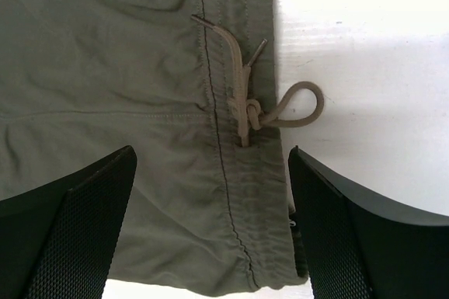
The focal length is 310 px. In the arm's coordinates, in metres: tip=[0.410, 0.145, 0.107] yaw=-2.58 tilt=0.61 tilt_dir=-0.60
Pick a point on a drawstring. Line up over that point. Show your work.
Drawstring: pixel (248, 114)
Spot straight below the gripper: (242, 110)
Error right in the picture ≈ 0.005 m
Error up in the picture ≈ -0.003 m
Picture right, in the arm's axes = (cos(yaw), sin(yaw)) = (cos(-2.58), sin(-2.58)) = (-0.846, -0.533)
Picture up, in the arm's axes = (-sin(yaw), cos(yaw)) = (0.533, -0.846)
Move = error right × picture right + error up × picture up = 0.005 × (-0.846, -0.533) + (-0.003) × (0.533, -0.846) = (-0.006, 0.000) m
New position = tip + move = (0.410, 0.145) + (-0.006, 0.000) = (0.404, 0.145) m
Distance to move = √((-0.006)² + 0.000²) = 0.006 m
Lined up before moving (within 0.02 m)? 0.006 < 0.02, so yes
